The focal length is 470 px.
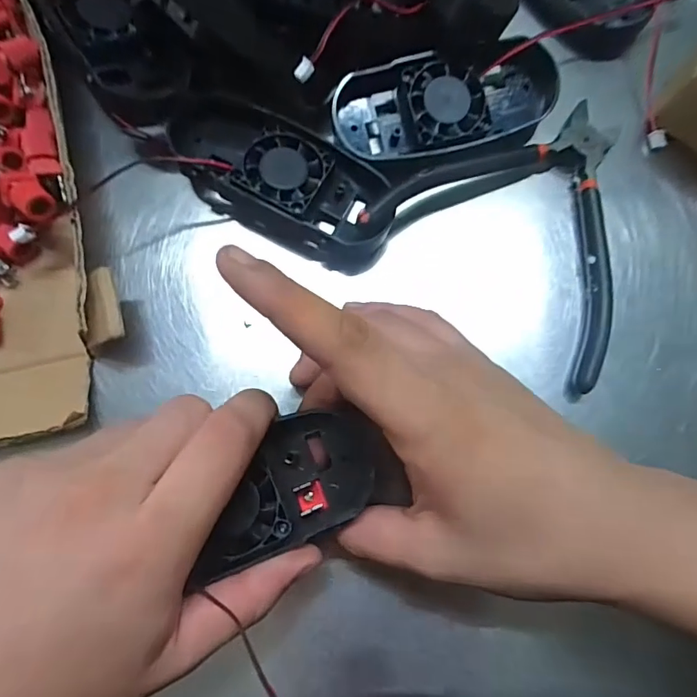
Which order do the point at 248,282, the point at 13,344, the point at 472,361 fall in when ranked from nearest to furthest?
1. the point at 248,282
2. the point at 472,361
3. the point at 13,344

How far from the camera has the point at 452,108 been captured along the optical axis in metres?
0.239

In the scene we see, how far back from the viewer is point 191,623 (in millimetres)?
168

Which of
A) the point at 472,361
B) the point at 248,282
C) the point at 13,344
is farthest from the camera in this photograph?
the point at 13,344

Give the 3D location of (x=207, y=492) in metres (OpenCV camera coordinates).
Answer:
(-0.047, 0.048, 0.157)

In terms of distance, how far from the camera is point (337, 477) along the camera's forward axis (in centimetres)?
19.4

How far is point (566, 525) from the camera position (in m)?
0.156

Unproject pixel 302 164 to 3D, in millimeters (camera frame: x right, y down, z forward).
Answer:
(-23, -90, 233)

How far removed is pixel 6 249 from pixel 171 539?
0.169m

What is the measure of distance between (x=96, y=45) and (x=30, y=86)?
0.136 ft

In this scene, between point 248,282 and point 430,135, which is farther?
point 430,135

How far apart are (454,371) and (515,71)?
0.613 ft

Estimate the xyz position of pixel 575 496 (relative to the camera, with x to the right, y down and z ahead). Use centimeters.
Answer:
(7.6, 4.9, 15.8)

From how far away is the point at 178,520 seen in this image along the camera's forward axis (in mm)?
153

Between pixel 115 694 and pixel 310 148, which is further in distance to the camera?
pixel 310 148

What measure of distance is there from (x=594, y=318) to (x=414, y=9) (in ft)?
0.579

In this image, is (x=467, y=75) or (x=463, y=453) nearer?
(x=463, y=453)

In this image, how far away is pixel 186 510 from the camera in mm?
154

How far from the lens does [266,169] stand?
228 mm

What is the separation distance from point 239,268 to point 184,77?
0.495ft

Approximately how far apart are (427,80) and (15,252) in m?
0.219

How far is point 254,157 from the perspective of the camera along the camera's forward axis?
0.753 feet

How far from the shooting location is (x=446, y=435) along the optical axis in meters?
0.149
